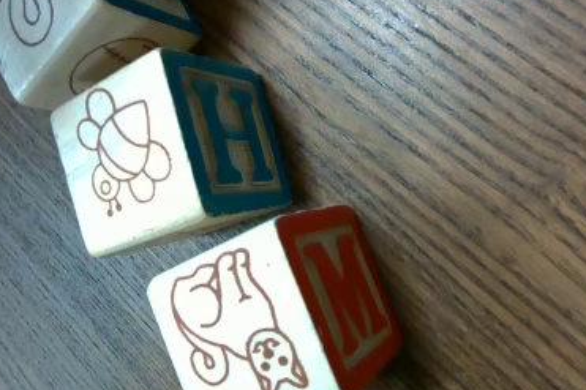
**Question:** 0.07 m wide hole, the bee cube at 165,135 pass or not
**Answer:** yep

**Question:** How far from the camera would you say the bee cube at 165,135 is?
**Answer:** 0.084 m

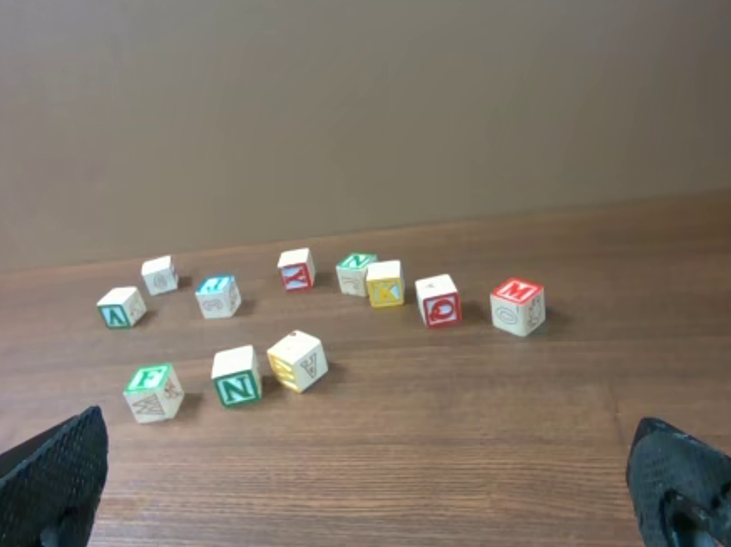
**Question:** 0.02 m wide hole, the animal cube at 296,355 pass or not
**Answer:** nope

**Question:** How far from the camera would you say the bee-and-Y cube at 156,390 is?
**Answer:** 0.392 m

